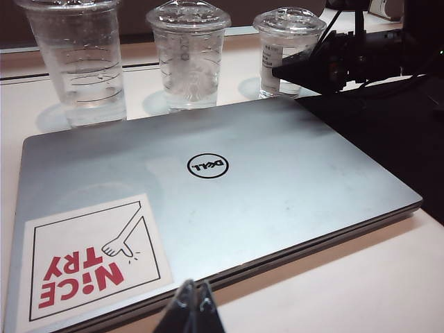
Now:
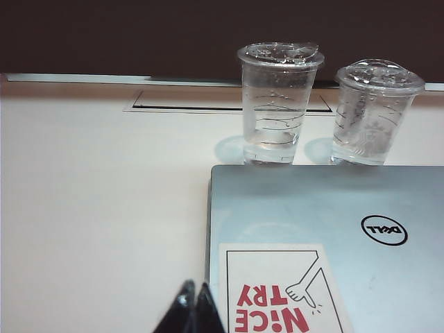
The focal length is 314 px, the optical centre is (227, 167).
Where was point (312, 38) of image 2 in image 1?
out of view
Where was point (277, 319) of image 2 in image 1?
[89, 280]
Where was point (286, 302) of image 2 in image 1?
[101, 261]
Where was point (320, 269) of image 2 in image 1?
[142, 217]
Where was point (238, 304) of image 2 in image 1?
[45, 278]
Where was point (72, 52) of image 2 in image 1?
out of view
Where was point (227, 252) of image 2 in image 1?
[36, 228]
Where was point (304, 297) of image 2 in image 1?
[121, 250]
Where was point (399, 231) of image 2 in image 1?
[221, 163]
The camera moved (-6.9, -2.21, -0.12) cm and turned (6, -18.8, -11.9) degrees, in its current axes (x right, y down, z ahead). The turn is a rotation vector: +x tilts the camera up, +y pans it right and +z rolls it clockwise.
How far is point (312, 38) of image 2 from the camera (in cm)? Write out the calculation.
In image 1: out of view, so can't triangulate
Depth by eye ≈ 66.5 cm
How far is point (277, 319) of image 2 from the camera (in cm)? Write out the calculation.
In image 1: (89, 280)
Lens distortion: small
Without the rotation = (89, 280) rotated by (-6, 18.8, 11.9) degrees = (175, 287)
Parallax in x = 175 - 277 = -102 px
Pixels from centre = 175 - 227 = -52 px
Depth = (focal length × move right - pixels from centre × move ahead) / parallax = (314 × (-6.9) - (-52) × (-0.12)) / (-102) = (-2166.6 - 6.24) / (-102) = -2172.84 / (-102) = 21.3 cm
